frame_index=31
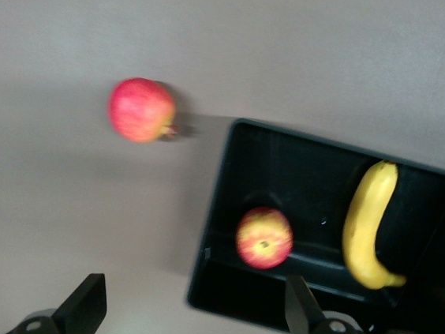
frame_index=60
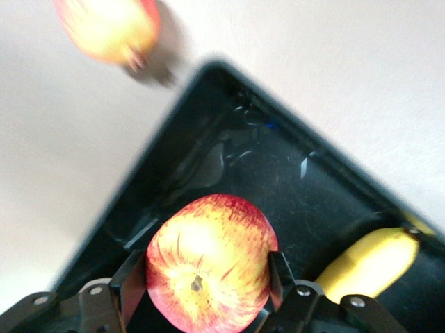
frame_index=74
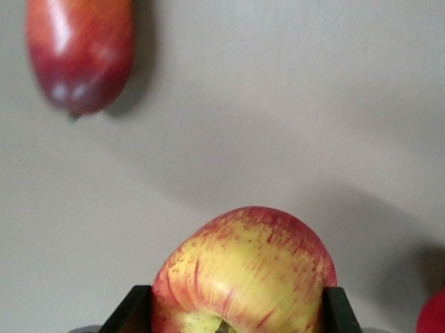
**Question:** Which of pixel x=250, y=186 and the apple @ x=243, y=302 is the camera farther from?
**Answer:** pixel x=250, y=186

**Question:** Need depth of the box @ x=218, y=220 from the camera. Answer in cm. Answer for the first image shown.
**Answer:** approximately 45.0 centimetres

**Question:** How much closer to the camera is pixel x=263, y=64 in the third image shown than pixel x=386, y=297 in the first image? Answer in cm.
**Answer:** 20.6 centimetres

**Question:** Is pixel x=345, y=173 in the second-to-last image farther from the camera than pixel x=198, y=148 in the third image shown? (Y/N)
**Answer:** N

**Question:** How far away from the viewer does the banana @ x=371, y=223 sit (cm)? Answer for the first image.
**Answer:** approximately 38.6 centimetres

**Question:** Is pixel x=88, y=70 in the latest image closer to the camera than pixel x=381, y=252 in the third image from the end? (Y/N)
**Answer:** Y

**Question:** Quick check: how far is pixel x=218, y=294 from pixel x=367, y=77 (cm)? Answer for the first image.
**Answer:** approximately 33.8 centimetres

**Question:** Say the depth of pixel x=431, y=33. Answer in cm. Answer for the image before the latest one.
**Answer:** approximately 21.4 centimetres

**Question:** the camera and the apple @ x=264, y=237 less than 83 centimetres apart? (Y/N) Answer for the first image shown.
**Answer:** Y

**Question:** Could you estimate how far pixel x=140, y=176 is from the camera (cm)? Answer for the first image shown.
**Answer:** approximately 44.3 centimetres

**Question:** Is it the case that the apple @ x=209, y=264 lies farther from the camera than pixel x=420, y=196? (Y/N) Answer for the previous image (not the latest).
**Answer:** N

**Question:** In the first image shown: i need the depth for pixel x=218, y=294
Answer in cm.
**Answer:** approximately 40.9 centimetres

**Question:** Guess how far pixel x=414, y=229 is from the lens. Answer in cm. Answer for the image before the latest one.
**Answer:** approximately 22.7 centimetres

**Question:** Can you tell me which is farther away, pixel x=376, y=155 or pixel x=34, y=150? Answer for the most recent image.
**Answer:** pixel x=34, y=150

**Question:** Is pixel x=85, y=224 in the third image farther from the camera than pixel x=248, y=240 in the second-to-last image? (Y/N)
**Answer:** Y

